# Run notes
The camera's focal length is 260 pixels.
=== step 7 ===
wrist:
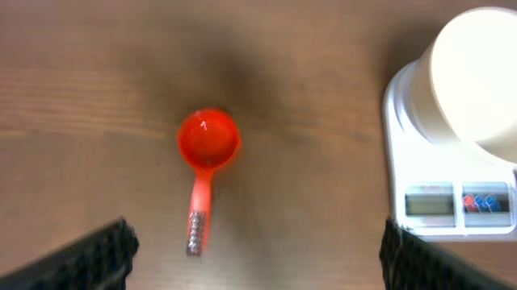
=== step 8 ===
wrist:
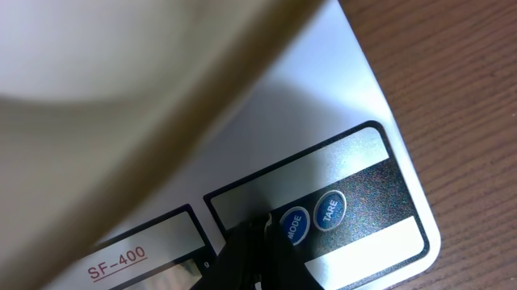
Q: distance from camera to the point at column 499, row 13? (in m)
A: around 0.110 metres
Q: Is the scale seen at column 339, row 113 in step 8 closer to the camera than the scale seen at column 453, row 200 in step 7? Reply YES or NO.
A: YES
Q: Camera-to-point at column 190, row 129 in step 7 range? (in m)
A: around 0.294 metres
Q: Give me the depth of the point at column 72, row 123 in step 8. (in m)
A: around 0.092 metres
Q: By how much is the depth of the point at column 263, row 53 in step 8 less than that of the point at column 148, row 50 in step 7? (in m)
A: 0.234 metres
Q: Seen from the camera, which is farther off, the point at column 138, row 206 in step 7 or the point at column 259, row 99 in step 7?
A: the point at column 259, row 99 in step 7
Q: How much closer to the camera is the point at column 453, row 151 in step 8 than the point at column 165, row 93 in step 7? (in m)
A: 0.208 metres
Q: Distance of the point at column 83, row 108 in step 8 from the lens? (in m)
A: around 0.092 metres
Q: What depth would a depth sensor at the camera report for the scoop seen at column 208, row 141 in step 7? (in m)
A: around 0.306 metres
